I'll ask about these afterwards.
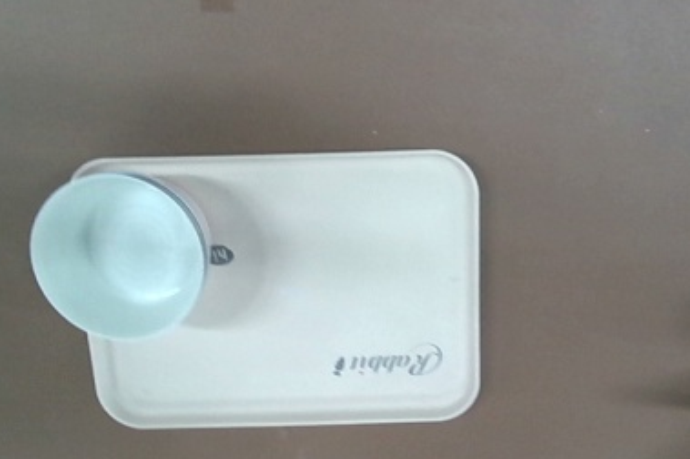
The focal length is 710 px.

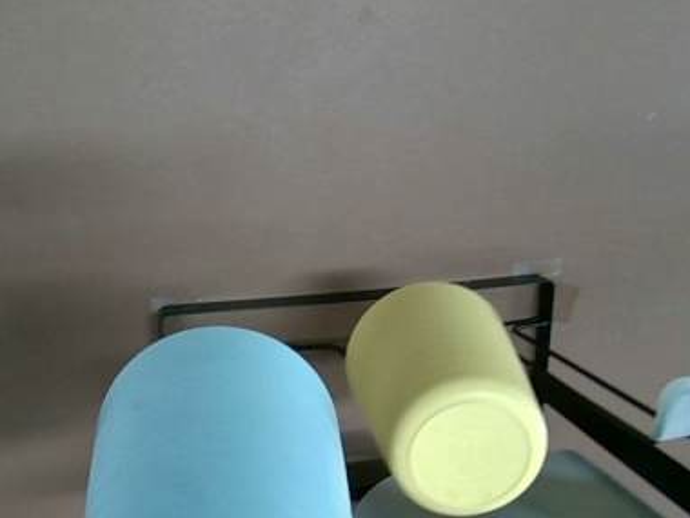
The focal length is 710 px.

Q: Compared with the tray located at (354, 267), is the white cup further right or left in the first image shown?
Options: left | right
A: left
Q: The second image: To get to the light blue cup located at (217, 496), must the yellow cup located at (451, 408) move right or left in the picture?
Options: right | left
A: left
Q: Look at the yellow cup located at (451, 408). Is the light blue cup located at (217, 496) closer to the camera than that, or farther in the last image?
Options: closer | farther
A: closer
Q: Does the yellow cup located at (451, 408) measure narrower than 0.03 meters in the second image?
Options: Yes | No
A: No
